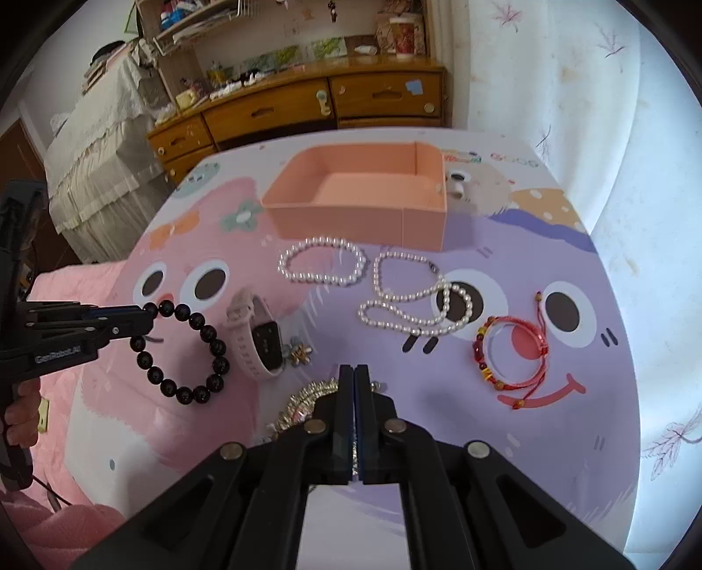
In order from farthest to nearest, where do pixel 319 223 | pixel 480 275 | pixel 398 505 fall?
1. pixel 319 223
2. pixel 480 275
3. pixel 398 505

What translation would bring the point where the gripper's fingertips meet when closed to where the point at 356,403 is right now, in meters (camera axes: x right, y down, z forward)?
(0.000, -0.001, -0.039)

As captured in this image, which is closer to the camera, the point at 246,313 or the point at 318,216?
the point at 246,313

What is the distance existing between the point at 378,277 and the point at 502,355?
12.0 cm

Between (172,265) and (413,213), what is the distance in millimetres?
298

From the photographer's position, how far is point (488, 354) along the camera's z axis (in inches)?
7.05

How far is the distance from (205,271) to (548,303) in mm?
350

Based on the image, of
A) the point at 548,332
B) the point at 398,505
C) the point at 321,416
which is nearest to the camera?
the point at 321,416

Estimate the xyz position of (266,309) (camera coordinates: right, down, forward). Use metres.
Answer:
(-0.074, 0.007, 0.226)

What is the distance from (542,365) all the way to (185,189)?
0.587 meters

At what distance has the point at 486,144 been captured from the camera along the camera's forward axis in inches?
13.48

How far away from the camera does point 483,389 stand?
16.8 centimetres

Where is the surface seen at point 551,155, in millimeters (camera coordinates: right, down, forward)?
(303, -223, 279)

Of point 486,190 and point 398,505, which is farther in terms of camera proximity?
point 486,190

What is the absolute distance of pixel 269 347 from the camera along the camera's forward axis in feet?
0.659

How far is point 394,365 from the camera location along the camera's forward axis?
188 mm

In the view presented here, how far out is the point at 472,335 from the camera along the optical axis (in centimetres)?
19.0

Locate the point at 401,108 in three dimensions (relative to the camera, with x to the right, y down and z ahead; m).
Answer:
(0.152, -0.594, 0.661)

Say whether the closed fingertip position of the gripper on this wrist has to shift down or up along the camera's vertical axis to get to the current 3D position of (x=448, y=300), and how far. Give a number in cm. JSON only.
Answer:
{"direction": "up", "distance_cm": 3.8}

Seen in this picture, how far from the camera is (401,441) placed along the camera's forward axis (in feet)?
0.226

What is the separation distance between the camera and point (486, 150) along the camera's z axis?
13.07 inches

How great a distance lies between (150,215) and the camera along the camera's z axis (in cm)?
101.1

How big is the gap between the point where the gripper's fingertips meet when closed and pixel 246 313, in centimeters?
8.2

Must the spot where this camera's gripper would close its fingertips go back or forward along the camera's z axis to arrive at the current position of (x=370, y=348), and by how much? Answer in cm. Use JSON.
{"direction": "forward", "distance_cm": 6.8}

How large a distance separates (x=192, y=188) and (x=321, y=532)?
53.1cm

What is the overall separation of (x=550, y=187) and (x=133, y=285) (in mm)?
606

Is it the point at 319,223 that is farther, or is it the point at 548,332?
the point at 319,223
